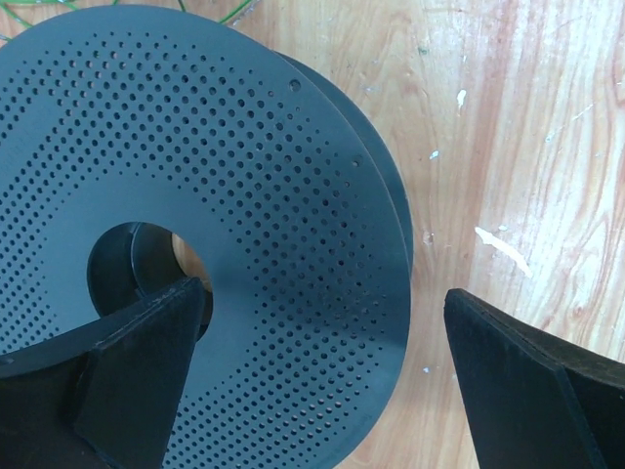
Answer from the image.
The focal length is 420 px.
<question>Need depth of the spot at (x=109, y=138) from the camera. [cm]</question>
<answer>14.9 cm</answer>
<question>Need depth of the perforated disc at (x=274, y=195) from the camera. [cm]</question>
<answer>14.0 cm</answer>
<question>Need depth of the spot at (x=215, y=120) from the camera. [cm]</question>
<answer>13.8 cm</answer>
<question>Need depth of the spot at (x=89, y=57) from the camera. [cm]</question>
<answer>14.2 cm</answer>
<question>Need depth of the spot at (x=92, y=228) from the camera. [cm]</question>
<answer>16.1 cm</answer>
